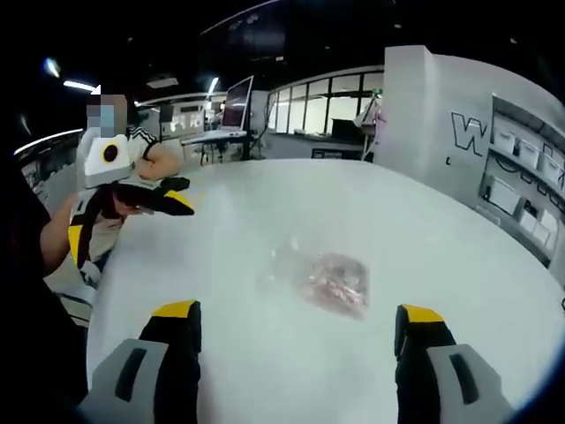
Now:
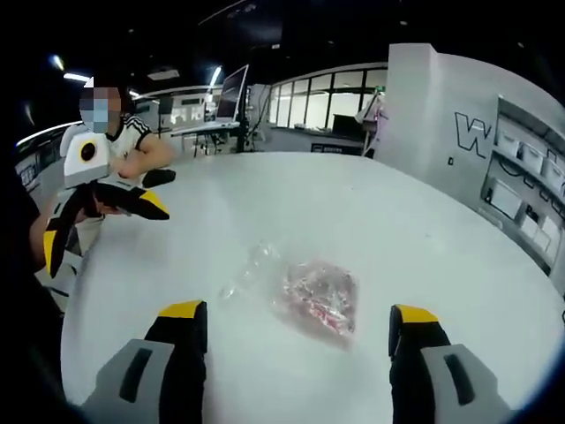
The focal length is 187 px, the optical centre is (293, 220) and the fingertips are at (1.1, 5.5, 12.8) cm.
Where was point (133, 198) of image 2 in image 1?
[157, 196]
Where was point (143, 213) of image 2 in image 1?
[168, 210]
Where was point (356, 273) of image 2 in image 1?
[366, 262]
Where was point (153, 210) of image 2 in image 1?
[178, 207]
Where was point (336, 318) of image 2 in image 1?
[354, 295]
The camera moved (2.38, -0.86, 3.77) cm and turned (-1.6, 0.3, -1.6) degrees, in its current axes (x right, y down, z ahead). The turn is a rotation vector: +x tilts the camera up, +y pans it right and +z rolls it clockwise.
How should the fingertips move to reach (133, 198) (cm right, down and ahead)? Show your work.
In image 1: (157, 196)
Lens distortion: too large to triangulate
Estimated depth ≈ 17.6 cm
Right of the camera ≈ -20.9 cm
Down from the camera ≈ -2.9 cm
Offset = (right, down, depth) - fingertips = (-20.9, -2.9, 17.6) - (1.1, 5.5, 12.8) = (-22.0, -8.4, 4.8) cm
Between the fingers? no
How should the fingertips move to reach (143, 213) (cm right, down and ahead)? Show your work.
In image 1: (168, 210)
Lens distortion: too large to triangulate
Estimated depth ≈ 18.9 cm
Right of the camera ≈ -20.0 cm
Down from the camera ≈ -0.9 cm
Offset = (right, down, depth) - fingertips = (-20.0, -0.9, 18.9) - (1.1, 5.5, 12.8) = (-21.1, -6.4, 6.1) cm
Between the fingers? no
